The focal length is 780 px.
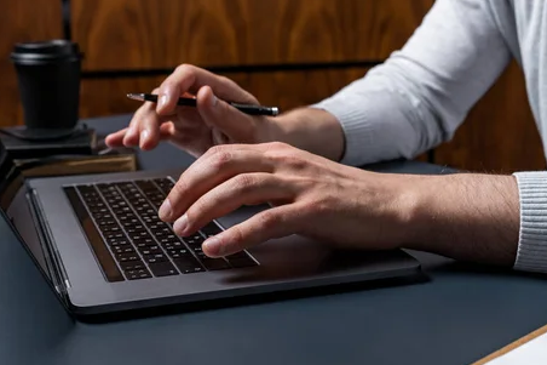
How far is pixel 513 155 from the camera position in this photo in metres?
2.51

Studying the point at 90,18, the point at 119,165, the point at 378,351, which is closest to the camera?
the point at 378,351

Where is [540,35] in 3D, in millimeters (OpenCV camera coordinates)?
(400, -220, 1183)

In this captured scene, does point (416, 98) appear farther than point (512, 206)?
Yes

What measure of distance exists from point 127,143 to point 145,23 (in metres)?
1.12

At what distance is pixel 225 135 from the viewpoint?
1.01 meters

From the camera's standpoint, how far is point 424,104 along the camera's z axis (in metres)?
1.23

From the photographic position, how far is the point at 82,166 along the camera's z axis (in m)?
1.06

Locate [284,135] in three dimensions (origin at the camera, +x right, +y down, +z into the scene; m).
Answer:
(0.02, -0.06, 1.06)

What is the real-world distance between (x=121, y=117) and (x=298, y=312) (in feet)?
3.16

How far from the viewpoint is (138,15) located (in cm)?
201

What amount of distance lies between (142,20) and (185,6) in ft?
0.40

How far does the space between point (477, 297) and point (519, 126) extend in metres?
1.94

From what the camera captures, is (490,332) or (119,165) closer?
(490,332)

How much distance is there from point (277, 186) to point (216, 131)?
0.34m

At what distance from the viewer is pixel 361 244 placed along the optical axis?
2.28 feet

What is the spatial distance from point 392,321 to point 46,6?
1.57 m

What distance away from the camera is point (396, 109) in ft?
3.91

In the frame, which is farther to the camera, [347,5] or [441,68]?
[347,5]

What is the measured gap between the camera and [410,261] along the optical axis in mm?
690

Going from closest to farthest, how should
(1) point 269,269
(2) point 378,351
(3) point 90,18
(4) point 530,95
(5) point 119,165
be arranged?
(2) point 378,351, (1) point 269,269, (5) point 119,165, (4) point 530,95, (3) point 90,18

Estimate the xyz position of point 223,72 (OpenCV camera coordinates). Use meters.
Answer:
(-0.14, -0.30, 2.14)

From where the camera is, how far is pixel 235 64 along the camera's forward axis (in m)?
2.14
